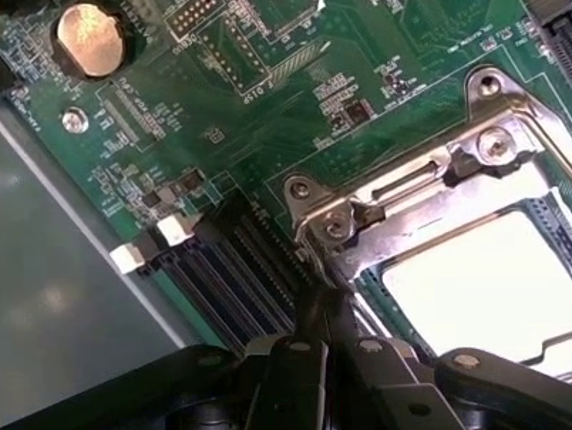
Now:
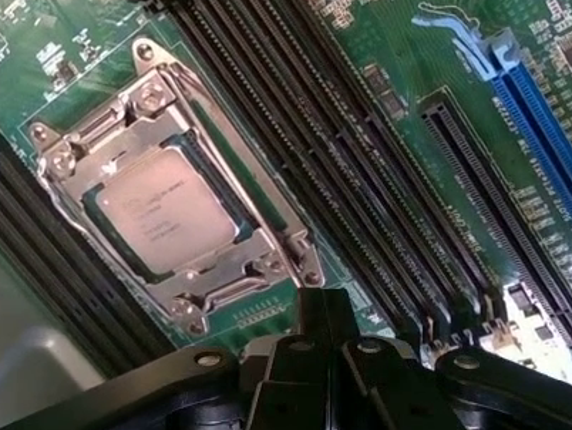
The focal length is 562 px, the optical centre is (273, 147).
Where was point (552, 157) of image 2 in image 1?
out of view
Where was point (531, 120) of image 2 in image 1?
out of view
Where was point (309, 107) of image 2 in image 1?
out of view
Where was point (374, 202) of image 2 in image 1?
out of view
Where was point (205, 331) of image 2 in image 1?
out of view
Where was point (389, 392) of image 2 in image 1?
on the gripper
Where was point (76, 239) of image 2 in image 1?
hidden
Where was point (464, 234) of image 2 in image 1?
out of view
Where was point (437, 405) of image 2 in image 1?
on the gripper
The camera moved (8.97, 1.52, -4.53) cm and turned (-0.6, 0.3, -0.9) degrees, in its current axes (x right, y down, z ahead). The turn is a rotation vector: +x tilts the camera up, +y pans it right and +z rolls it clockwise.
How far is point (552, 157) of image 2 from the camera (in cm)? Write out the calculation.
Same point in image 1: out of view, so can't triangulate
Depth ≈ 14.6 cm
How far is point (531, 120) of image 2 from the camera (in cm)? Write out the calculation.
Same point in image 1: out of view, so can't triangulate
Depth ≈ 14.4 cm
